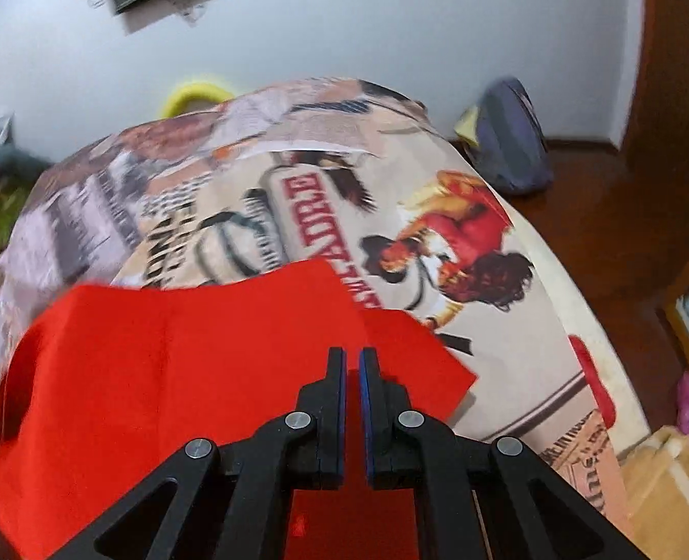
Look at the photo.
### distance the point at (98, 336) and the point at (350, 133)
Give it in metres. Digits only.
0.366

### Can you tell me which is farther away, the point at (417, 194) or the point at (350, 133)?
point at (350, 133)

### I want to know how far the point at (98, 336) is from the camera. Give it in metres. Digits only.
0.167

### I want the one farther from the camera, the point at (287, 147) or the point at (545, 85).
point at (545, 85)

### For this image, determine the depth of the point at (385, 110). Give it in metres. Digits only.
0.445

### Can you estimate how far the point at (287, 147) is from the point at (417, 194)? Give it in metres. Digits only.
0.166

